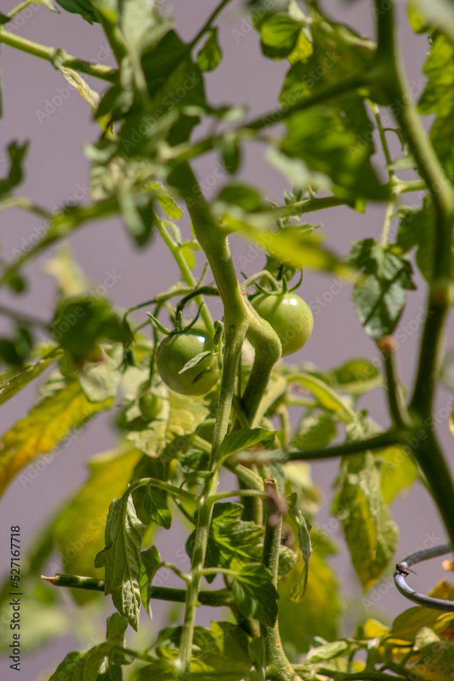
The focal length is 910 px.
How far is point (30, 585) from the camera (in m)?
0.881
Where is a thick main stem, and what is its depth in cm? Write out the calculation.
Position in the image: (229, 375)
Edge pixels: (185, 671), (192, 171)
Size in pixels = sqrt((192 - 185)^2 + (671 - 171)^2) = 500 px
Actual size: about 27.6 cm
Distance = focal length * actual size / size in pixels = 910 * 27.6 / 500 = 50.2 cm
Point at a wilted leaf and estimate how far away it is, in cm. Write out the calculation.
Position in the image: (123, 558)
Edge pixels: (120, 498), (135, 629)
Size in pixels = sqrt((135 - 120)^2 + (629 - 498)^2) = 132 px
Actual size: about 7.6 cm
Distance = focal length * actual size / size in pixels = 910 * 7.6 / 132 = 52.4 cm
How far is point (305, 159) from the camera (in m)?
0.390
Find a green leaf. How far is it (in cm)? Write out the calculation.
Position in the image: (365, 514)
Edge pixels: (353, 423), (369, 588)
Size in pixels = sqrt((369 - 353)^2 + (588 - 423)^2) = 166 px
Actual size: about 12.6 cm
Distance = focal length * actual size / size in pixels = 910 * 12.6 / 166 = 69.1 cm
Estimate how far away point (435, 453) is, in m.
0.423
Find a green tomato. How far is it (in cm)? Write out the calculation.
Position in the image: (182, 355)
Edge pixels: (177, 333), (197, 394)
Size in pixels = sqrt((197 - 177)^2 + (394 - 333)^2) = 64 px
Actual size: about 4.2 cm
Distance = focal length * actual size / size in pixels = 910 * 4.2 / 64 = 59.7 cm
